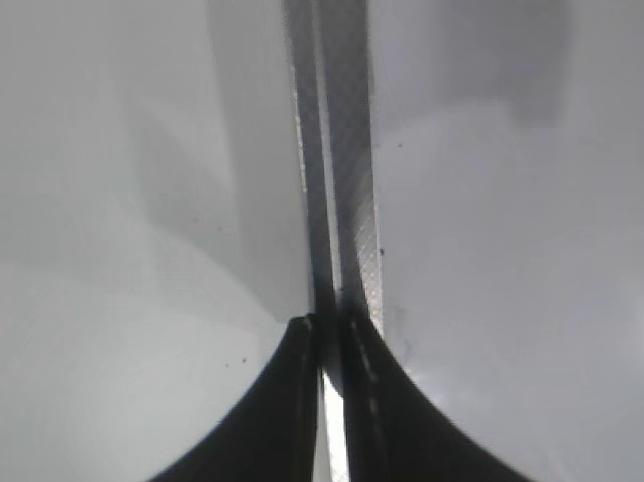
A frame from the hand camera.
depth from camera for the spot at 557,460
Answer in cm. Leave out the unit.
14.3
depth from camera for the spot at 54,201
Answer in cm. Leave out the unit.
10.9
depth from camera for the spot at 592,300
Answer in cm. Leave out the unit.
12.7
